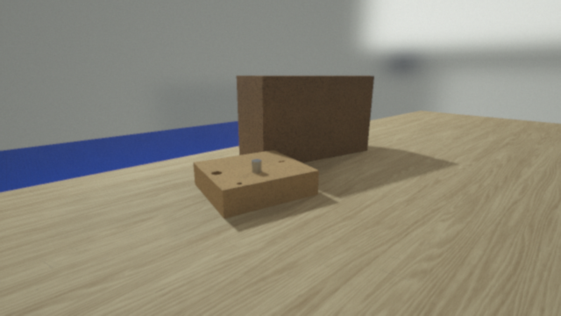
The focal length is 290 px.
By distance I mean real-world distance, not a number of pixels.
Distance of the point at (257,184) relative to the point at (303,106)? 208 mm.
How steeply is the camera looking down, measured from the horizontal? 16 degrees.
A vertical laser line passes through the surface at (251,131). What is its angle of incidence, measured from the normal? 90 degrees.
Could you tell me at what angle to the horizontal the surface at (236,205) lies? 90 degrees.
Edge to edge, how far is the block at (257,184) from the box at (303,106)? 5 mm.
